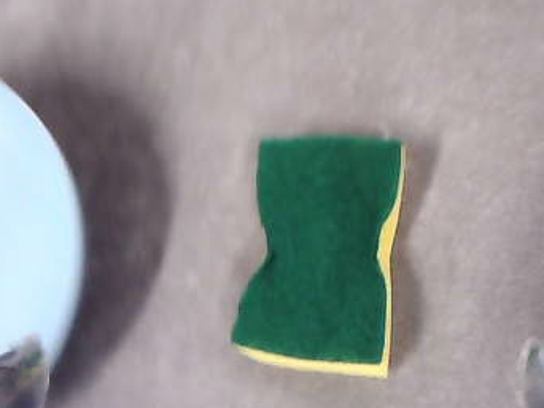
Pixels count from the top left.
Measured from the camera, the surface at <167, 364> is 34.2 cm away.
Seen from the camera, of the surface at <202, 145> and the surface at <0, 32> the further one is the surface at <0, 32>.
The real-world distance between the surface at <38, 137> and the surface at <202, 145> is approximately 9.3 cm.
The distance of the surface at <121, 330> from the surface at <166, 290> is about 3.0 cm.
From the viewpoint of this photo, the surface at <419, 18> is 35.7 cm away.
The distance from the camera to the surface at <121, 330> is 35.5 cm.
